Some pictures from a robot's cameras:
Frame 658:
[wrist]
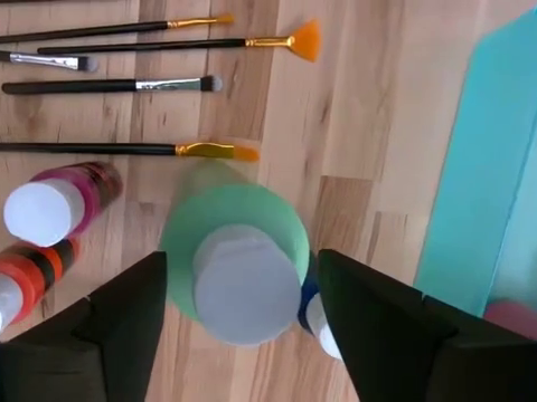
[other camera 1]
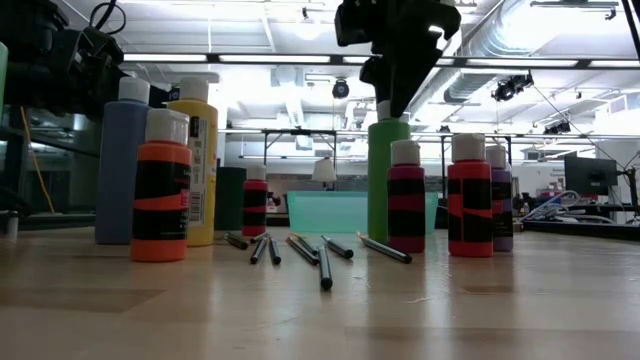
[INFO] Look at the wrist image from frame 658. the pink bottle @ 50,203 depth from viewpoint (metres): 0.144
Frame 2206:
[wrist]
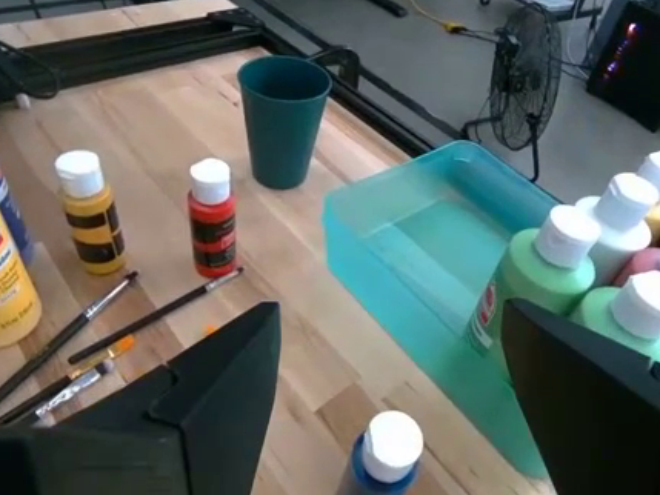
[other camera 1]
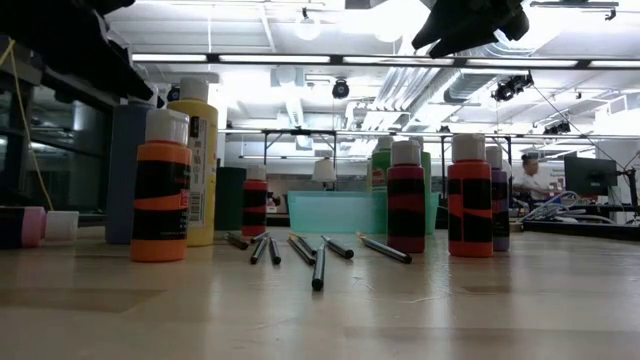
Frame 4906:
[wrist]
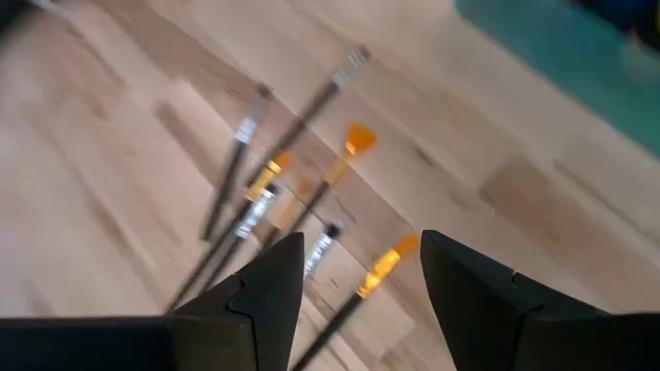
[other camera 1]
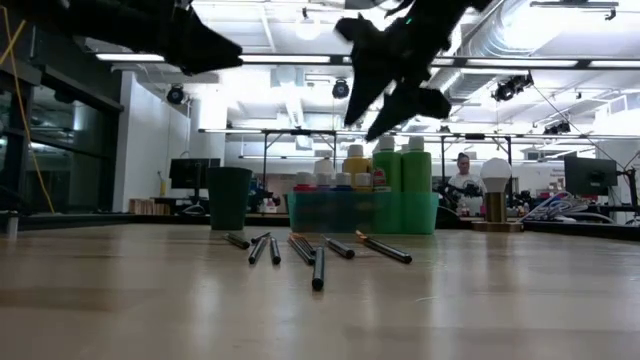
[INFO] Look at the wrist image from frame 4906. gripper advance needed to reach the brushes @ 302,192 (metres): 0.134
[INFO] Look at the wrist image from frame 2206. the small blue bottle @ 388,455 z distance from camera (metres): 0.225
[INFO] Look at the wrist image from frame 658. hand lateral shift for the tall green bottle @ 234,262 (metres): 0.006 left
